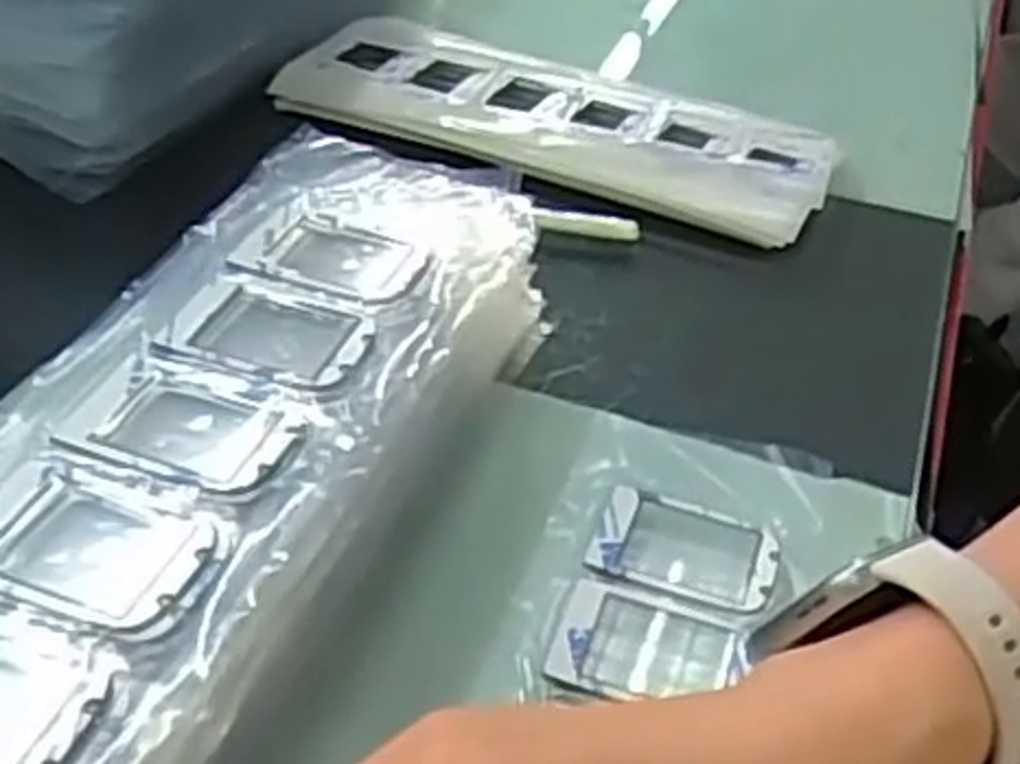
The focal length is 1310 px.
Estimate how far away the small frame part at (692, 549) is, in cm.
36.9
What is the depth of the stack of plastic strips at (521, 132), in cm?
58.2
